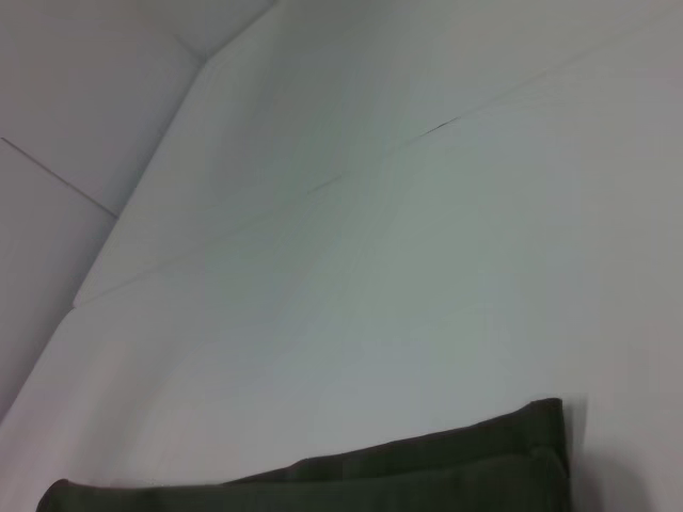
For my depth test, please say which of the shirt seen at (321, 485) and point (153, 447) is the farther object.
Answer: point (153, 447)
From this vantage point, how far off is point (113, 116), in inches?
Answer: 45
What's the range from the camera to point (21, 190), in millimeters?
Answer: 1011
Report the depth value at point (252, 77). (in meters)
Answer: 1.03
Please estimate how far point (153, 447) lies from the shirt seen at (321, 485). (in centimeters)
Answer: 26
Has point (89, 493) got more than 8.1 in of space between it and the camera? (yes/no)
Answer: Yes
